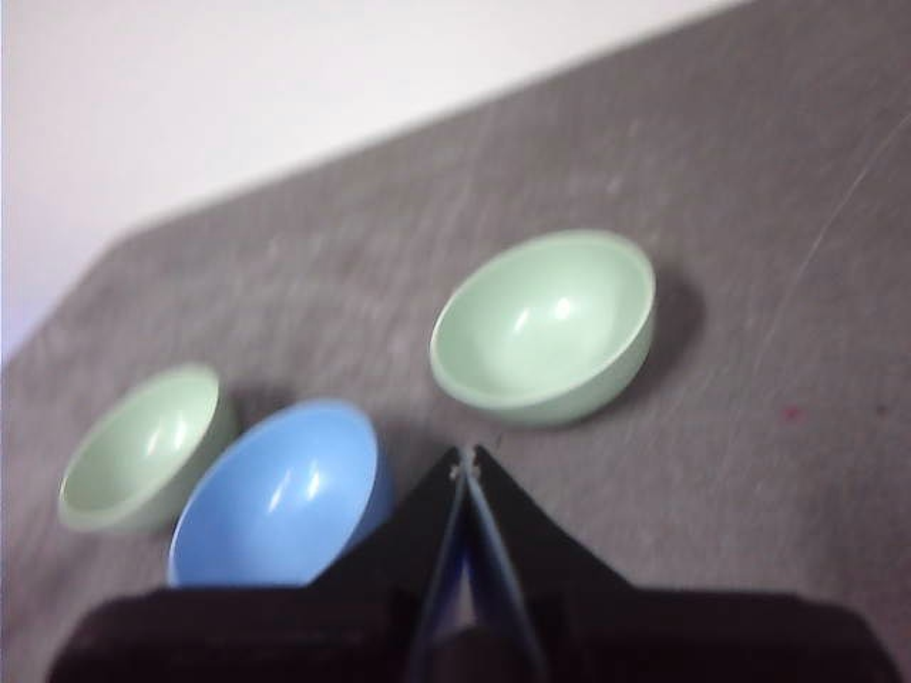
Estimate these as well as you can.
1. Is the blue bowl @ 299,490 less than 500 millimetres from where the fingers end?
yes
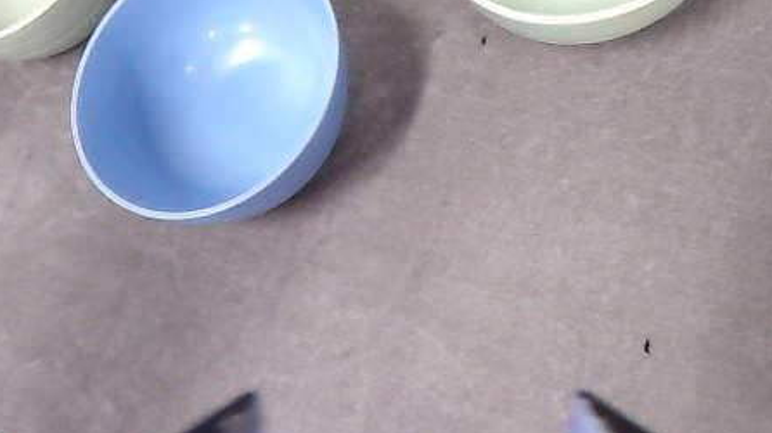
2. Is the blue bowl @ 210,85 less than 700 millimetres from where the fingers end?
yes
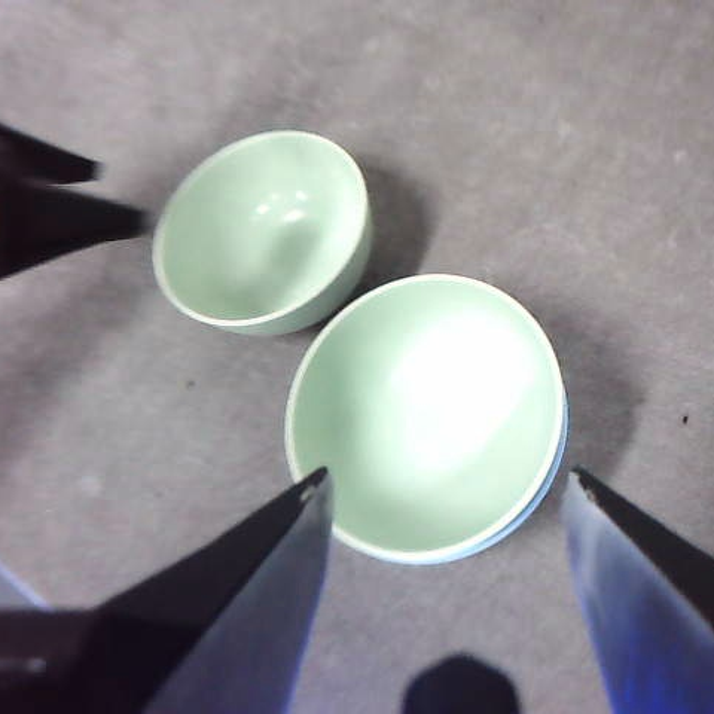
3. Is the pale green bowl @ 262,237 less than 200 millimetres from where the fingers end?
no
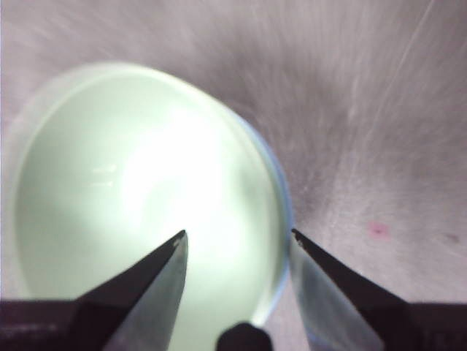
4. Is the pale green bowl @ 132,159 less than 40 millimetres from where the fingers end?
no
